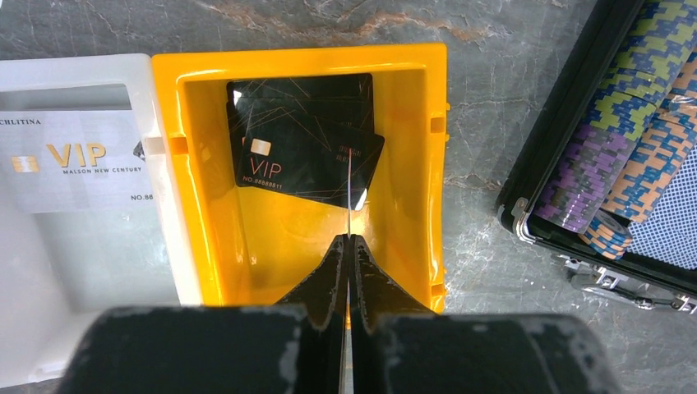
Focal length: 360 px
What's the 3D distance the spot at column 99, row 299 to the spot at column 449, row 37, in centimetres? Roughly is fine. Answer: 29
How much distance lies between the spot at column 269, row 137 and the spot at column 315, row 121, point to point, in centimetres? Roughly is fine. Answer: 3
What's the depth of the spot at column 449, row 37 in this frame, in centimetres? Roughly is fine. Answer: 23
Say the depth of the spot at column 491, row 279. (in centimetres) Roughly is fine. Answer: 29
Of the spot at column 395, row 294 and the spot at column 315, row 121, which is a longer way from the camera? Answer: spot at column 315, row 121
